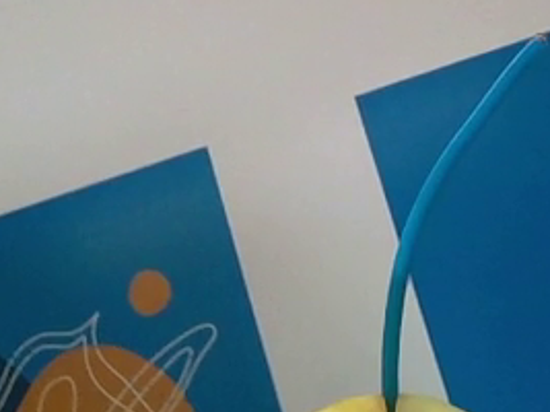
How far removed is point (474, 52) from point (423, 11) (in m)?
0.052

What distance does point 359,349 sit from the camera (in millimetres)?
615

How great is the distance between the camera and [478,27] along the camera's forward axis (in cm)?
59.8

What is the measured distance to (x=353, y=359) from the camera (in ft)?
2.023

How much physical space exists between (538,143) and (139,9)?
0.338 meters

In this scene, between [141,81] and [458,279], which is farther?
[141,81]

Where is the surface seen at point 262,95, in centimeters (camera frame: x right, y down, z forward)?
(-0.8, -8.7, 64.1)

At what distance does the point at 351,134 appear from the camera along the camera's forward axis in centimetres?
62.2

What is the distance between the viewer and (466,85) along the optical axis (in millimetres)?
599

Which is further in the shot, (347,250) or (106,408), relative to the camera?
(106,408)

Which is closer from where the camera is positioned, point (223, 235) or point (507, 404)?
point (507, 404)

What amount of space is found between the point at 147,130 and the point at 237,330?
0.572 feet

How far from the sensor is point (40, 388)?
2.232 ft

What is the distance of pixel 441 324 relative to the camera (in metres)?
0.600

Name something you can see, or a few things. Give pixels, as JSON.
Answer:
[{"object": "short blue wire", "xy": [417, 215]}]

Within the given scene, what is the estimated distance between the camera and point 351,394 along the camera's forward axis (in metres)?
0.616

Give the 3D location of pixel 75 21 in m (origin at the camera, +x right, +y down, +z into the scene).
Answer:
(-0.163, -0.153, 0.684)

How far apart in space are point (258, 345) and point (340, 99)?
19.9cm
